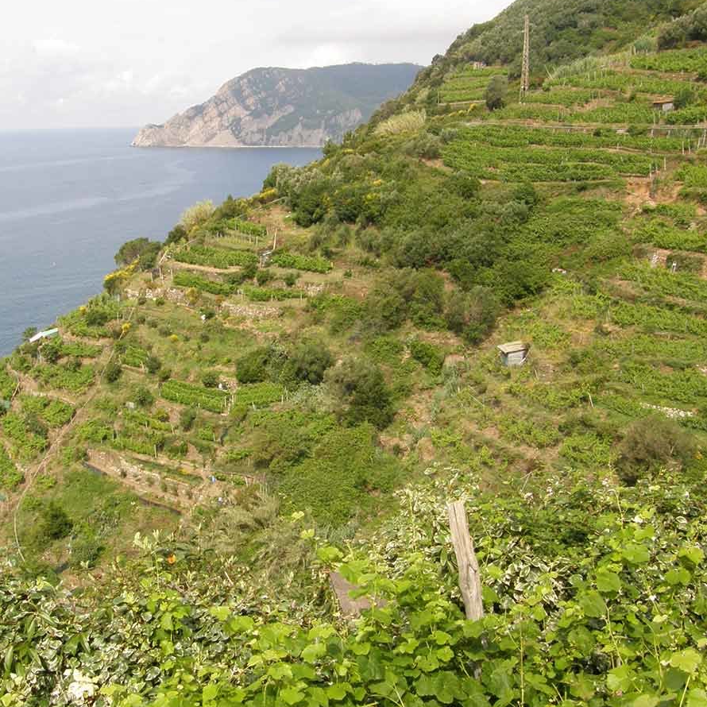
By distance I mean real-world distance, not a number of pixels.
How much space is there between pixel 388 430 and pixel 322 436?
7.80 feet

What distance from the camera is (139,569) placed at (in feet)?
16.4

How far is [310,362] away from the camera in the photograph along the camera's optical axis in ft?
74.4

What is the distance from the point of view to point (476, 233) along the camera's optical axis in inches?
1032

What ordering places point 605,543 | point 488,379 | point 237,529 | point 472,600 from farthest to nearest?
point 488,379, point 237,529, point 605,543, point 472,600

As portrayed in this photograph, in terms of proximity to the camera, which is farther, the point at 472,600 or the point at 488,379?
the point at 488,379

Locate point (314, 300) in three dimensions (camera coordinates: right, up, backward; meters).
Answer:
(-1.87, 2.52, -26.51)

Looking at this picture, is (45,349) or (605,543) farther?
(45,349)

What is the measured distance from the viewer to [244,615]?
15.1 ft

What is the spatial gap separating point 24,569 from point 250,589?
2.03 meters

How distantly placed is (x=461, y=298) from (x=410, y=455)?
8.17 m

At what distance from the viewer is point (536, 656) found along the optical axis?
11.6 feet

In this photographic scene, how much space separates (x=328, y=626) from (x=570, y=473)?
4122 millimetres

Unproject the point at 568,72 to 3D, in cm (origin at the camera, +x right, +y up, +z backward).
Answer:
(1562, 2041, -4010)

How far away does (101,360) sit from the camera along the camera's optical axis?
27.0 m

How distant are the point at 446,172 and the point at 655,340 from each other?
17827 millimetres

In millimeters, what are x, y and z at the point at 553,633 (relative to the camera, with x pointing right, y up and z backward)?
(1323, -1854, -3693)

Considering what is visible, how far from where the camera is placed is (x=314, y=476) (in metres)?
17.9

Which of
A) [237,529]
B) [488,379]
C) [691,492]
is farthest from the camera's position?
[488,379]

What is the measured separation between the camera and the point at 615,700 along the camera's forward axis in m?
3.05

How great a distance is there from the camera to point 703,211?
2252 centimetres

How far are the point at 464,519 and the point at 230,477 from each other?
1652cm
